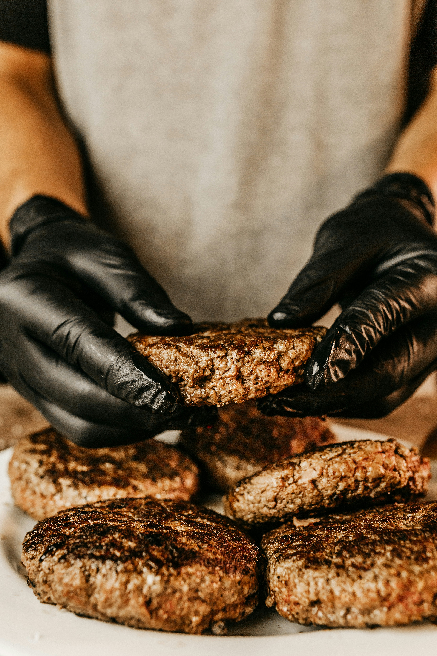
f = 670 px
I'm curious how long the cooked beef patty located at (144, 565) is.
[A] 9.2 centimetres [B] 4.5 centimetres
Answer: A
Compute the depth of the patty held by gloved hands located at (230, 360) in camera coordinates.
[A] 13.2 centimetres [B] 61.0 centimetres [C] 28.4 centimetres [D] 131.0 centimetres
Answer: C
